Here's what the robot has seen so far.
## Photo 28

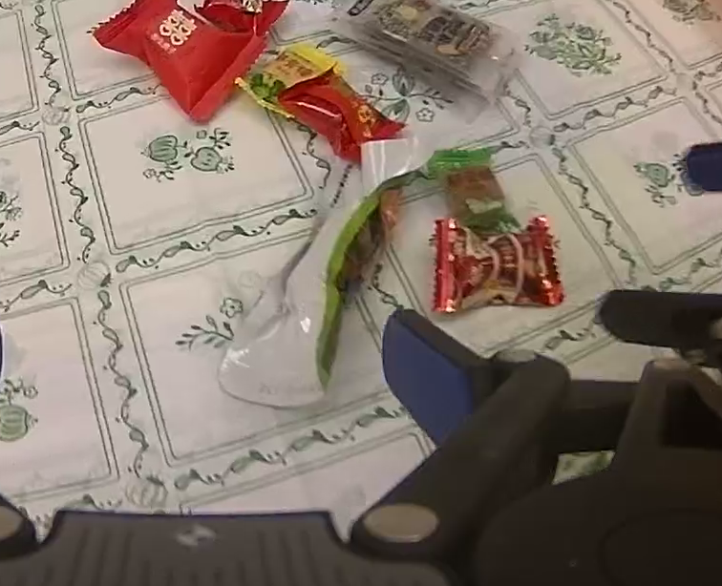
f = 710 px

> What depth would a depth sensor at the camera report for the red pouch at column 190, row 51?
about 290 mm
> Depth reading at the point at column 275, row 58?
about 306 mm
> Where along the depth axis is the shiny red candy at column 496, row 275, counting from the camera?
about 262 mm
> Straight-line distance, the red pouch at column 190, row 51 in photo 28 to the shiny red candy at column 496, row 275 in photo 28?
about 160 mm
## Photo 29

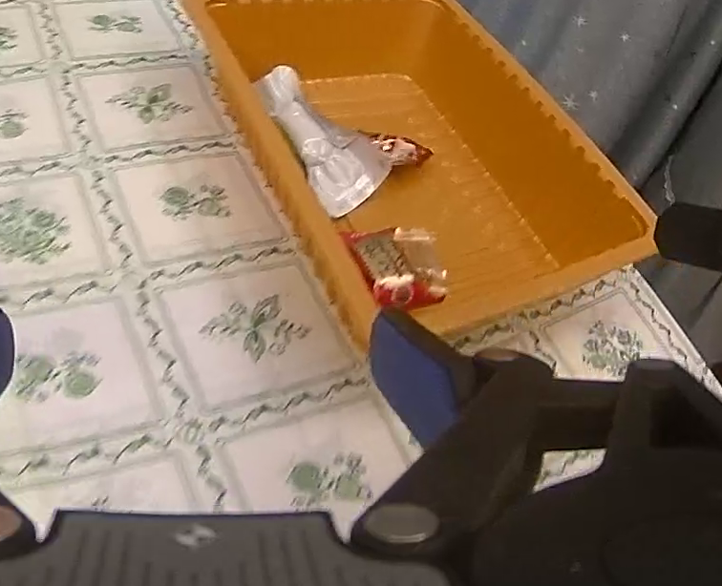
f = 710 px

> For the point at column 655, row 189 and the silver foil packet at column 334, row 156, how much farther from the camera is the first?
about 940 mm
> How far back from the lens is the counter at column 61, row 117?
about 394 mm
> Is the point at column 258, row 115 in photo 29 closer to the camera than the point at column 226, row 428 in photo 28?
nope
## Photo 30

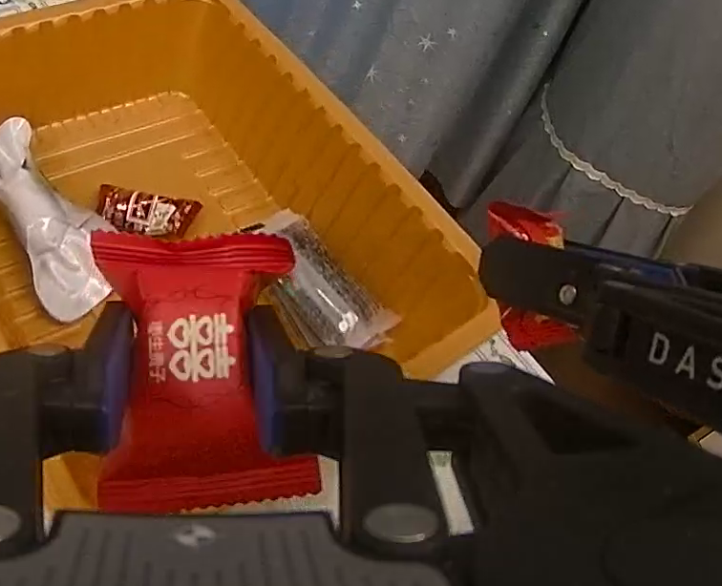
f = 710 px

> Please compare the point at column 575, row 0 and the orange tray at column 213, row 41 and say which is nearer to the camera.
the orange tray at column 213, row 41
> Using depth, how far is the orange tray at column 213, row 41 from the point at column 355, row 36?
about 838 mm
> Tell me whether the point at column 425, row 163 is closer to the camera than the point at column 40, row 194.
nope
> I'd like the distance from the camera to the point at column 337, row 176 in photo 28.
about 292 mm
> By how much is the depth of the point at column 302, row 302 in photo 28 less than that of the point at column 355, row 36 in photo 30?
930 mm
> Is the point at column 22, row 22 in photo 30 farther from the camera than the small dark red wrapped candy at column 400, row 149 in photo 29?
nope
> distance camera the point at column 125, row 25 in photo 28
about 291 mm
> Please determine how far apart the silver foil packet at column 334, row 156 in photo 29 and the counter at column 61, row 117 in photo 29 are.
about 167 mm
